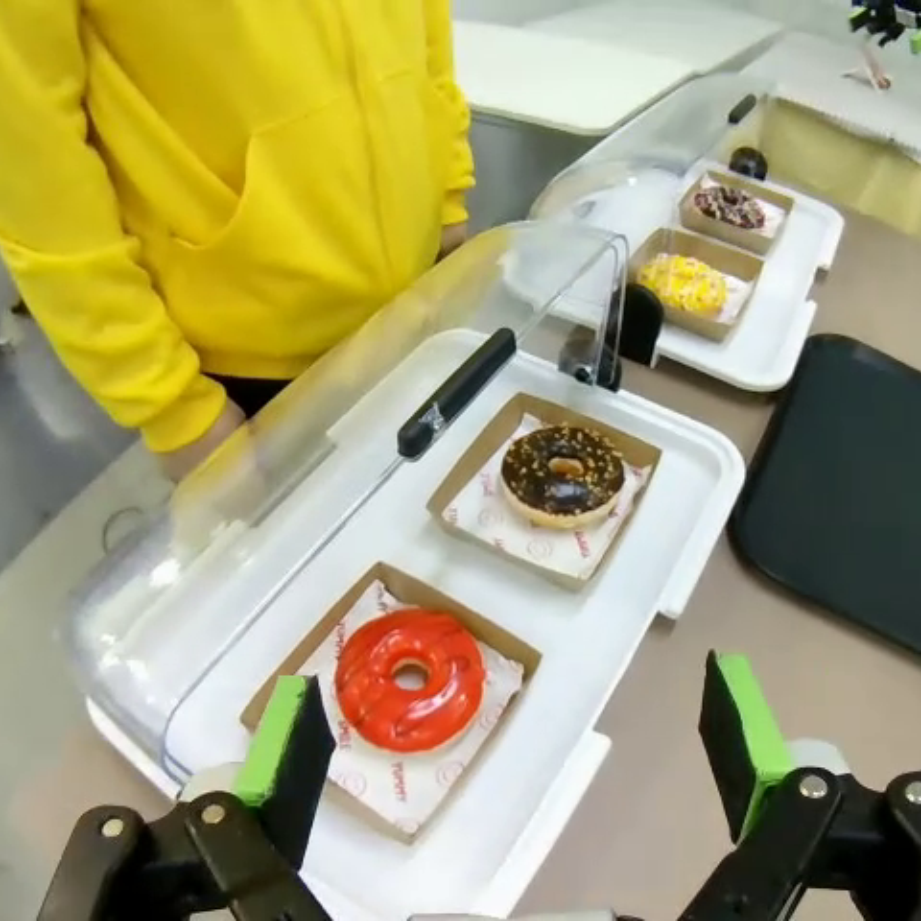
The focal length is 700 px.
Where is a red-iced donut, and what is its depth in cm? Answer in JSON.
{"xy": [398, 718], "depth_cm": 38.2}
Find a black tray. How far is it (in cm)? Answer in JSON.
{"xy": [875, 507], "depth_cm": 52.8}
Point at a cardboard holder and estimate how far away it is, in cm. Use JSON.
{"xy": [637, 451], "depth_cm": 53.9}
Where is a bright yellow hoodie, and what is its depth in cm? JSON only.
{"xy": [206, 183], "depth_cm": 47.0}
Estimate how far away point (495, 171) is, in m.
1.238
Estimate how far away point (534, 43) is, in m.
1.380
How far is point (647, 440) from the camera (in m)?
0.567
